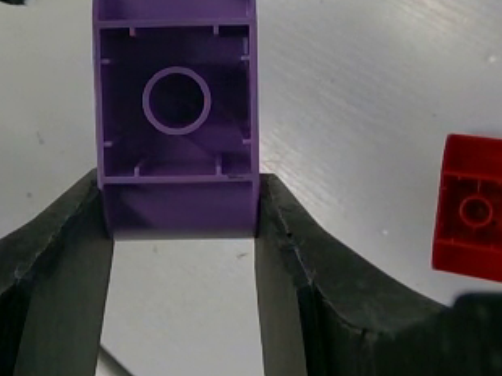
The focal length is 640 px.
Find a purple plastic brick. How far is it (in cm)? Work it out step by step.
Pixel: (174, 12)
Edges: (98, 94), (257, 91)
Apparent size = √((257 - 98)² + (94 - 91)²) = 159 px
Actual size ≈ 3.1 cm
Distance = focal length · actual size / apparent size = 640 · 3.1 / 159 = 12.5 cm
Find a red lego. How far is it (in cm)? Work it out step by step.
Pixel: (480, 182)
Edges: (469, 274), (485, 138)
Apparent size = √((485 - 469)² + (274 - 138)²) = 137 px
Actual size ≈ 6.1 cm
Distance = focal length · actual size / apparent size = 640 · 6.1 / 137 = 28.5 cm
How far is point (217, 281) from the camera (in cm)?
38.1
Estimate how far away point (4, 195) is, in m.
0.45
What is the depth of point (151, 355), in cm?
39.7
